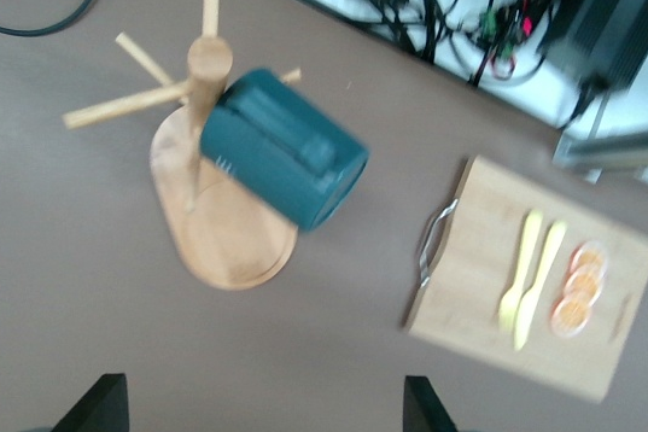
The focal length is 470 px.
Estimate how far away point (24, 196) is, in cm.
49.6
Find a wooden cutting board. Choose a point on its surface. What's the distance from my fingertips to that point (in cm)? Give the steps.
Where the fingertips would meet: at (265, 402), depth ≈ 16.4 cm
Wooden cutting board: at (453, 314), depth ≈ 60.0 cm
Ahead = object depth − fingertip depth = 60.0 − 16.4 = 43.6 cm
Right of the fingertips ≈ 21.4 cm
Down from the fingertips ≈ 5.1 cm
Distance = √(ahead² + right² + down²) = √(43.6² + 21.4² + 5.1²) = 48.8 cm
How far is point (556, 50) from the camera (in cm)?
60.7
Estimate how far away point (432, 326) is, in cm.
59.4
